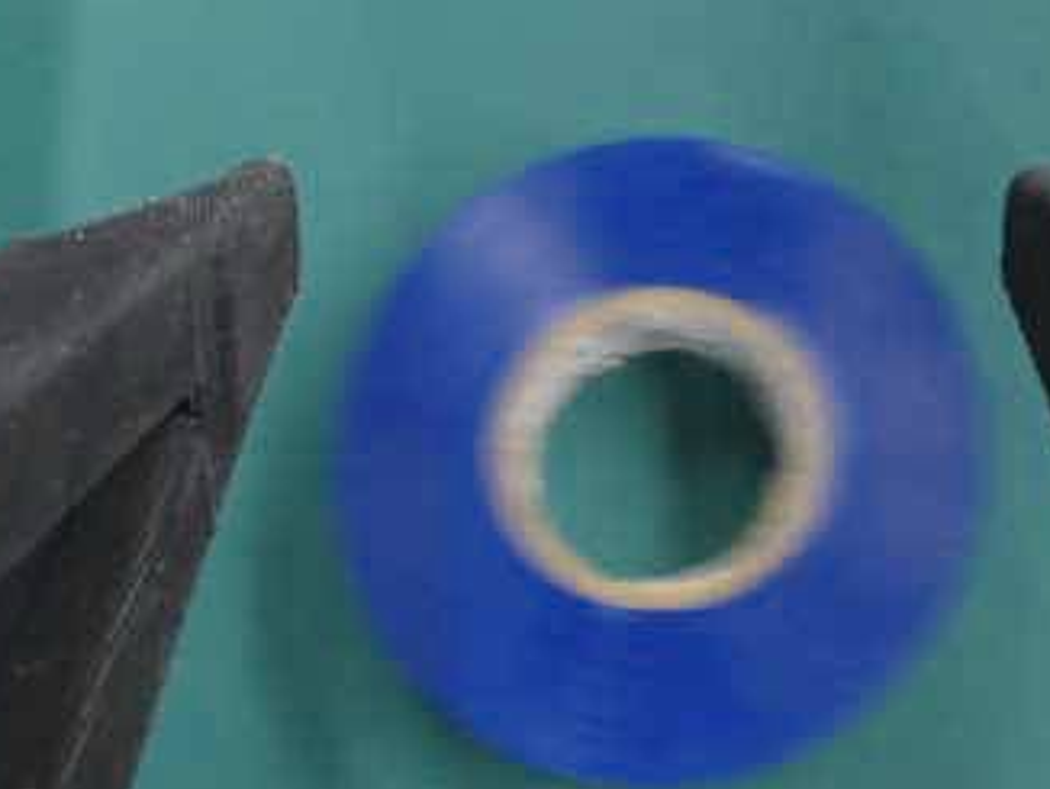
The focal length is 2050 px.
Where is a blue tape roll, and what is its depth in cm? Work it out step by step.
Pixel: (639, 243)
Edge pixels: (427, 690), (887, 230)
Apparent span = sqrt((887 - 427)^2 + (690 - 230)^2) = 651 px
Actual span: about 7.5 cm
Depth = focal length * actual span / apparent span = 2050 * 7.5 / 651 = 23.6 cm
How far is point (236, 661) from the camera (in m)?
0.24
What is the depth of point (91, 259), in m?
0.13
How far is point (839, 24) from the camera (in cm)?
27.3
